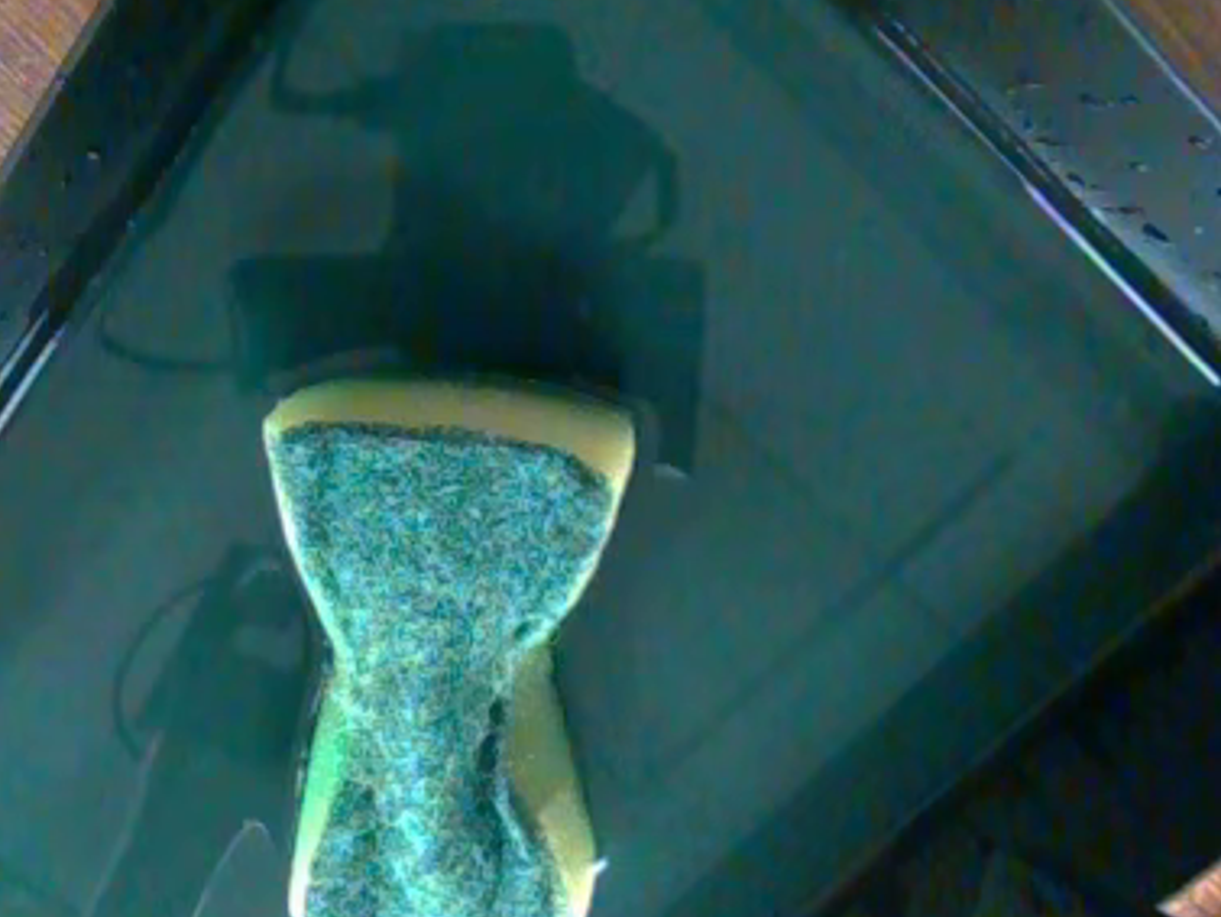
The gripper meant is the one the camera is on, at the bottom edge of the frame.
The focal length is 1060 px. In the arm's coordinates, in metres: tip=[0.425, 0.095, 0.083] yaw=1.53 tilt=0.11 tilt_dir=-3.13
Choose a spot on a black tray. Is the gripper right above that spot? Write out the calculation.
Black tray: pixel (1050, 435)
Spot straight below the gripper: (466, 619)
Offset right in the picture ≈ 0.096 m
Offset up in the picture ≈ 0.022 m
Picture right, in the arm's axes = (cos(yaw), sin(yaw)) = (cos(1.53), sin(1.53)) = (0.041, 0.999)
Picture up, in the arm's axes = (-sin(yaw), cos(yaw)) = (-0.999, 0.041)
Move = offset right × picture right + offset up × picture up = 0.096 × (0.041, 0.999) + 0.022 × (-0.999, 0.041) = (-0.018, 0.097) m
New position = tip + move = (0.425, 0.095) + (-0.018, 0.097) = (0.407, 0.192) m
Distance to move = √((-0.018)² + 0.097²) = 0.099 m
Lined up (within 0.02 m)? 0.099 ≥ 0.02, so no
